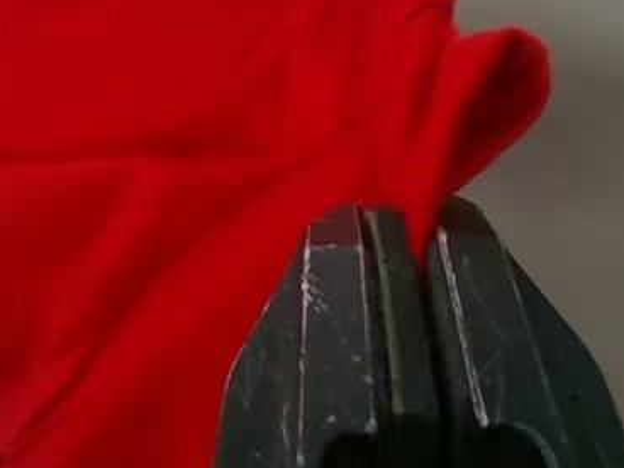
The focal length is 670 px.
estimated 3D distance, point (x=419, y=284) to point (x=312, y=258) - 0.011 metres
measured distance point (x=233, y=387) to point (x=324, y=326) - 0.010 metres
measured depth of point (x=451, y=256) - 0.070 metres
